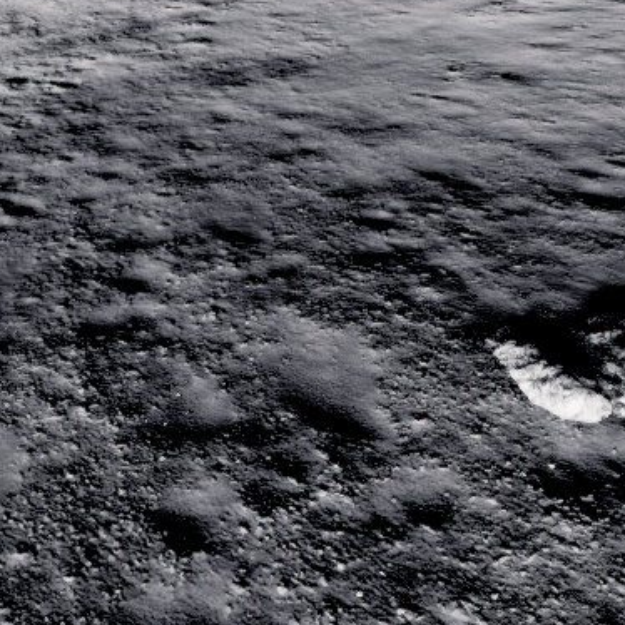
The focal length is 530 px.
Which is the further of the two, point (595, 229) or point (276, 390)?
point (595, 229)

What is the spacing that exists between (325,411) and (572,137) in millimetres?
8623

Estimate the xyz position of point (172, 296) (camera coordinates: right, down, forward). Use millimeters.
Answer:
(-2063, -234, 7673)

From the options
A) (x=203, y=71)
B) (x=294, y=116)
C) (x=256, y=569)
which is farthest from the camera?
(x=203, y=71)

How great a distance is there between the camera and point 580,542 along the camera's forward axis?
4.86 metres

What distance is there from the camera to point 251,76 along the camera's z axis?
15085 mm

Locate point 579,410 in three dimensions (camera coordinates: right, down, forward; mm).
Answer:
(2729, 1007, 5828)

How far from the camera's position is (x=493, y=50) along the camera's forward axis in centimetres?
1519

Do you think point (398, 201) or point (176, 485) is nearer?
point (176, 485)

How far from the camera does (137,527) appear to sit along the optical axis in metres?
5.01

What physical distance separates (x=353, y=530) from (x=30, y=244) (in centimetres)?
733

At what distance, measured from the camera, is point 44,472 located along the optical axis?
5.45 metres

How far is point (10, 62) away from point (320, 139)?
13.4 meters

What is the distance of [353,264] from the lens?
814 centimetres

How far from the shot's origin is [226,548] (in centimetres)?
487

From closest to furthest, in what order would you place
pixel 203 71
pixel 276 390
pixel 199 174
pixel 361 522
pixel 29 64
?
1. pixel 361 522
2. pixel 276 390
3. pixel 199 174
4. pixel 203 71
5. pixel 29 64

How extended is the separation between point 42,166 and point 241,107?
5047 millimetres

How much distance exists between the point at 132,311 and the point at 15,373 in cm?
170

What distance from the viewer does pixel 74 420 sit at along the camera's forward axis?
5.96 meters

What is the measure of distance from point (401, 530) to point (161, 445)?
2.61 meters

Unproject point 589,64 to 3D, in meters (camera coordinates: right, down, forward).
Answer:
(6.93, -6.29, 14.05)

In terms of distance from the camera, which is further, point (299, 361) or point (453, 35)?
point (453, 35)

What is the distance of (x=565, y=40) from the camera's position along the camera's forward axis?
1533 cm
